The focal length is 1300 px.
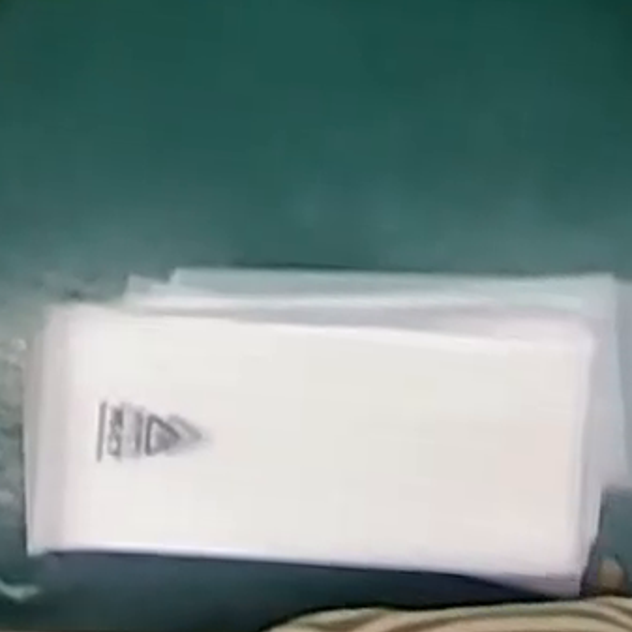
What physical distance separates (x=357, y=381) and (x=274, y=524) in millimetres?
52

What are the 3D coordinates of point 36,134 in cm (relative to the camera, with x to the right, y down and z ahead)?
(-9.3, -6.0, 44.2)

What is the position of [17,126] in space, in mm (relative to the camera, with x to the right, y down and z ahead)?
(-99, -62, 440)

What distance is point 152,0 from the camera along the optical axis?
0.445m

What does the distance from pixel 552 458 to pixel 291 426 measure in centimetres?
8.3

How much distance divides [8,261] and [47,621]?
0.398 feet

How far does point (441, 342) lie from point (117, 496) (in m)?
0.114

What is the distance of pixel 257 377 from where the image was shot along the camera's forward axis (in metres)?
0.414

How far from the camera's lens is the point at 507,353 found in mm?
417

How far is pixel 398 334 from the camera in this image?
420mm

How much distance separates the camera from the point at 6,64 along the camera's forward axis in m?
0.435

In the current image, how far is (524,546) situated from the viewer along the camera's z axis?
409mm

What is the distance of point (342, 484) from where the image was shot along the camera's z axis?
0.414m

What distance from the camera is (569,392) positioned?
41.3 centimetres

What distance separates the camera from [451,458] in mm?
414

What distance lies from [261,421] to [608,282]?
0.125m

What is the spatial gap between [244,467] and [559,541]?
103mm

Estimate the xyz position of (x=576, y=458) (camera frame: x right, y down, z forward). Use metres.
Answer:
(0.083, 0.045, 0.411)
